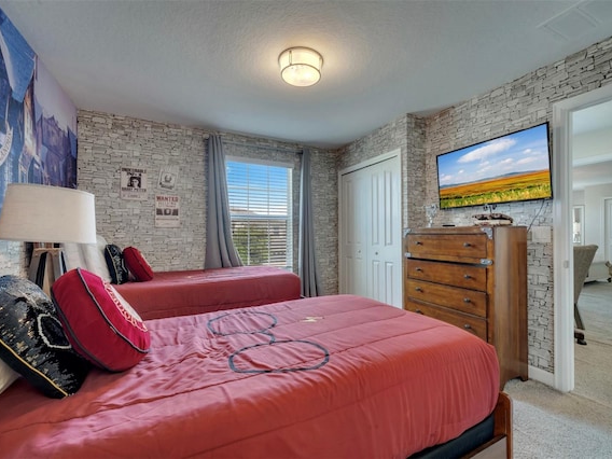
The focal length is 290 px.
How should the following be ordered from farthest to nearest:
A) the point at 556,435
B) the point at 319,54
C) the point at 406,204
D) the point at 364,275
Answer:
the point at 364,275 → the point at 406,204 → the point at 319,54 → the point at 556,435

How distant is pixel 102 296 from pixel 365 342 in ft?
3.33

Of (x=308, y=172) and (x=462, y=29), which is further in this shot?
(x=308, y=172)

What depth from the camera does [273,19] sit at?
1827mm

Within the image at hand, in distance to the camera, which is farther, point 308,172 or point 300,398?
point 308,172

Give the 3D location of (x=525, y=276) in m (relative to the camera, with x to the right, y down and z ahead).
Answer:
(1.83, 0.39, 2.32)

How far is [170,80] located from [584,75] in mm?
3277

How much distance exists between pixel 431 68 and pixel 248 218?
2.87 m

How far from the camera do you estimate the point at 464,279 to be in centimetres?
228

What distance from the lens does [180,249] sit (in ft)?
12.1

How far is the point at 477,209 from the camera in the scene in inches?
110

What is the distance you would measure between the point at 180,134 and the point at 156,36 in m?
1.78

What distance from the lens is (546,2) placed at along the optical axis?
5.34ft

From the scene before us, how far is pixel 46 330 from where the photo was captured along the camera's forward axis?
3.19 feet

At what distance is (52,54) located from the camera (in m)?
2.24

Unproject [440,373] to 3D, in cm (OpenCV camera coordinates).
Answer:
(52, 56, 109)

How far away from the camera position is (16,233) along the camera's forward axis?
146 cm

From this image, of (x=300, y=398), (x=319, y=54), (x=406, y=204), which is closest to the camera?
(x=300, y=398)

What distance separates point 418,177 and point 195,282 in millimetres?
2649

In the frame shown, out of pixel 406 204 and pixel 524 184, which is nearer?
pixel 524 184

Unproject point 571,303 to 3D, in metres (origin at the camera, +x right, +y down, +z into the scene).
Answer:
(2.06, 0.57, 2.14)

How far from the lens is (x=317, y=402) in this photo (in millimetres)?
880

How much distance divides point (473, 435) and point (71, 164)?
12.8 ft
